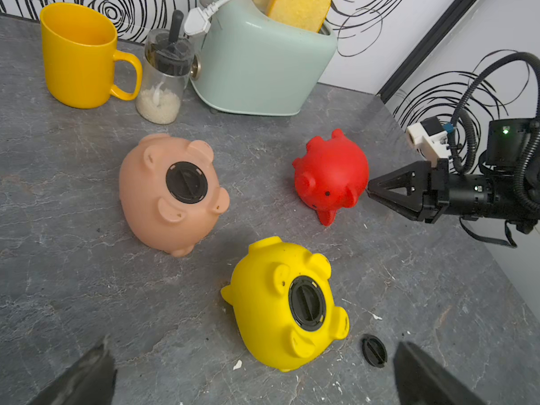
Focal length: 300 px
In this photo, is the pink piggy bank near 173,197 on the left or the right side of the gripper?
left
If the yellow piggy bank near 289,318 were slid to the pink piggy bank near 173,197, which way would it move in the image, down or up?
up
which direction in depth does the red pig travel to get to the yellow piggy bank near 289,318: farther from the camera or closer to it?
closer
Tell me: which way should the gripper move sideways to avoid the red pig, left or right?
left
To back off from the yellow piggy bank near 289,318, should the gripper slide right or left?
left
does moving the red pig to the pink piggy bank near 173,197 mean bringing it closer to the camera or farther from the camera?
closer
